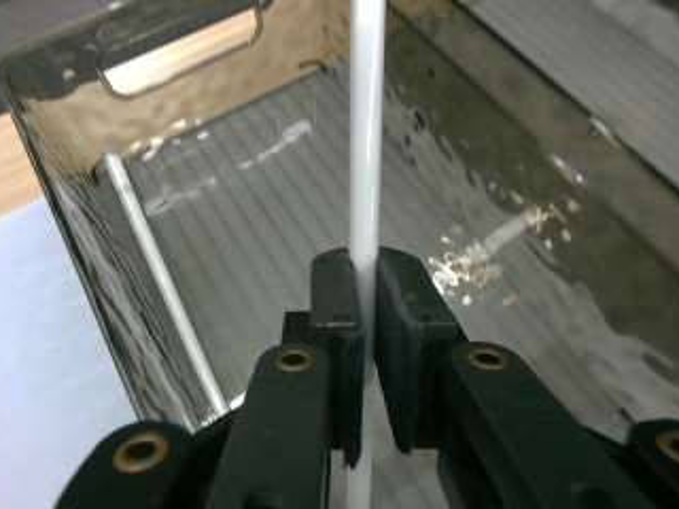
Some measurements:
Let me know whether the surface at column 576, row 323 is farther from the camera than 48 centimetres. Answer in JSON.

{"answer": false}

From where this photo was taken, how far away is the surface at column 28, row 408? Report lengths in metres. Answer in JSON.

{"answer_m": 0.20}

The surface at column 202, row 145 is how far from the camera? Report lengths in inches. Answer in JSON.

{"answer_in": 10}

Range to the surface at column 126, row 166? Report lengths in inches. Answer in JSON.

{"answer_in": 10}

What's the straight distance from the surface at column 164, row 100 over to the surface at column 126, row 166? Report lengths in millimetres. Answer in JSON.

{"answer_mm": 42}

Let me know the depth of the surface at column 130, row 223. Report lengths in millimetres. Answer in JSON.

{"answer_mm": 230}

